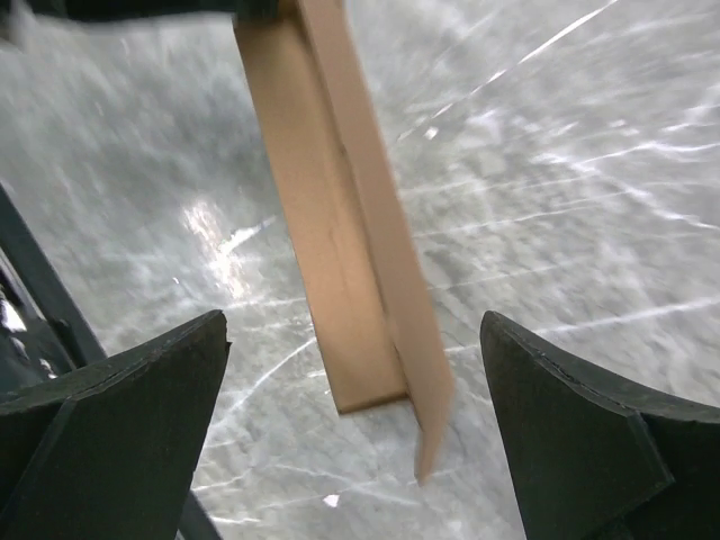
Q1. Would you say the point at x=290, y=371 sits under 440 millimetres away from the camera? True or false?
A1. True

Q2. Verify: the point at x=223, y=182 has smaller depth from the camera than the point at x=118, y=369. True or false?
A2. False

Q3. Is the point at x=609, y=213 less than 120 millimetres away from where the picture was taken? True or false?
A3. False

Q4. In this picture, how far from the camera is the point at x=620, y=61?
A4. About 287 millimetres

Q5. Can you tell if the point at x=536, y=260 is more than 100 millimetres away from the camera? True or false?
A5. True

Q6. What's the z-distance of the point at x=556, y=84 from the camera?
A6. About 286 millimetres

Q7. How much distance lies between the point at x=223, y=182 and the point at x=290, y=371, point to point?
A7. About 129 millimetres

